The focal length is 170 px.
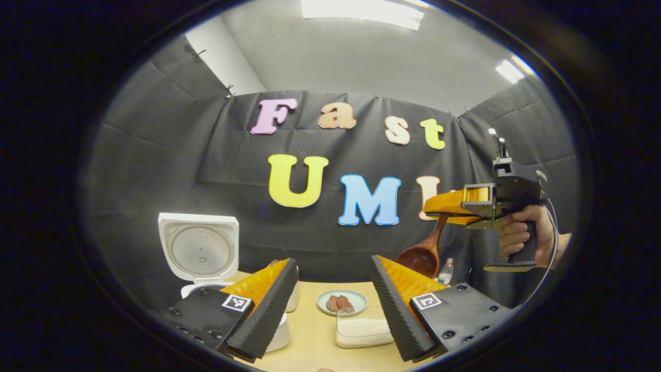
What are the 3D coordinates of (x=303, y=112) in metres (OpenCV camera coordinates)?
(-0.194, -0.597, 1.011)

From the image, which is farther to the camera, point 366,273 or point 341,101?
point 341,101

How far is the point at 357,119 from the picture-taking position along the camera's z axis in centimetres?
101.4

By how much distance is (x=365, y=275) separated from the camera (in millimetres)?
867

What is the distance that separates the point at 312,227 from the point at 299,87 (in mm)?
2641

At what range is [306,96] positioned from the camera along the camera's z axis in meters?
1.05

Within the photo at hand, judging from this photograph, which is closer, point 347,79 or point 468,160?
point 468,160

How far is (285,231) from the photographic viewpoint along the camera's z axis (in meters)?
0.87

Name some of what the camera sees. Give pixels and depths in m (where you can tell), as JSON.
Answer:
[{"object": "table", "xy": [310, 330]}, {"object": "cooker", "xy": [199, 253], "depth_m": 0.327}]

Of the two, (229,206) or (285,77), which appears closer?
(229,206)

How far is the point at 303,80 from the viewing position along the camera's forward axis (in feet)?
6.93

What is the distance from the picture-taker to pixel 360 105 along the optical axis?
1037 mm

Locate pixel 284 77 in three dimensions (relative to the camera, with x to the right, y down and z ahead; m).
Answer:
(-0.774, -2.065, 2.039)

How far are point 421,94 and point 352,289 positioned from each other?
10.085ft

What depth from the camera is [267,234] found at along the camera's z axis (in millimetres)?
848

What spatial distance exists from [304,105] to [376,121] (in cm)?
52.7

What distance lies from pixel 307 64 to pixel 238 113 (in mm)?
1713

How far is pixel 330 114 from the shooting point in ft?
3.32
